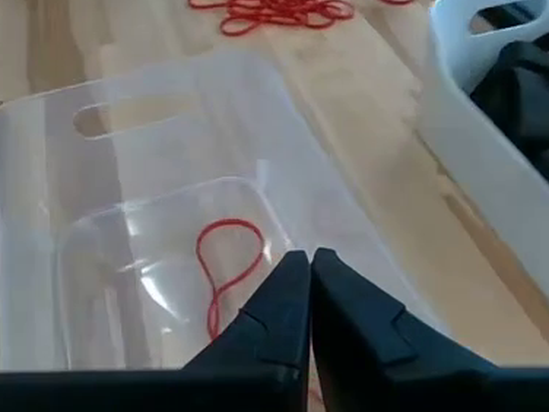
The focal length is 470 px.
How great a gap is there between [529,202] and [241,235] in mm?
144

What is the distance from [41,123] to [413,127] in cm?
22.7

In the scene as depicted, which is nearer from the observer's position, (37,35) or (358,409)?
(358,409)

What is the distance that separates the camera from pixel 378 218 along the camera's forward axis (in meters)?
0.269

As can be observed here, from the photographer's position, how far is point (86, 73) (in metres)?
0.356

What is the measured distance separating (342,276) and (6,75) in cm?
36.5

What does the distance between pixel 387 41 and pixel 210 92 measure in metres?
0.152

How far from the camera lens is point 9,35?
389 millimetres

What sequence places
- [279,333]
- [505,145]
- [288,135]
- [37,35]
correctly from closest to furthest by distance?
1. [279,333]
2. [505,145]
3. [288,135]
4. [37,35]

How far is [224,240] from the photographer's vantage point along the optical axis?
0.260m

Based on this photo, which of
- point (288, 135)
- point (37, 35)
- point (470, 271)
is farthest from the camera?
point (37, 35)

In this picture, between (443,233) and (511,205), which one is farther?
(443,233)

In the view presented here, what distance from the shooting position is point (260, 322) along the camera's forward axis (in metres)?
0.069

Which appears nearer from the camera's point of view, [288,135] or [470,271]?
[470,271]

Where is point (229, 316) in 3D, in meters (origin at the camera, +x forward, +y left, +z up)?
(0.232, 0.022, -0.053)

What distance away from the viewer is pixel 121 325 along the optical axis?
230mm

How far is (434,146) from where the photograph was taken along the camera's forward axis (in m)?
0.293

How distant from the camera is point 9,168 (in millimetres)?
252

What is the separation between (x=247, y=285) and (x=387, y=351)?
0.606 ft

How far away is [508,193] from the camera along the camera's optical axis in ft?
0.775

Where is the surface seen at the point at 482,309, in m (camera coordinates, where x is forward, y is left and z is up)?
(0.235, -0.102, -0.050)

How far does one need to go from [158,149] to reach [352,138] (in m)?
0.127

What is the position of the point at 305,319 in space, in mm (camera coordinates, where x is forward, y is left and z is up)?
(71, -5, -17)
